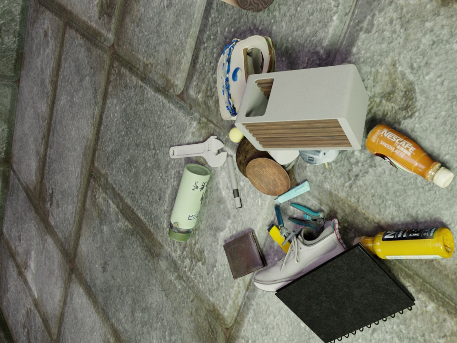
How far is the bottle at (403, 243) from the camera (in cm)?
81.5
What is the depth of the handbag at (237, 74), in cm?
103.0
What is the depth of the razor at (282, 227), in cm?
100.0
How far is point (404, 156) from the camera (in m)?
0.76
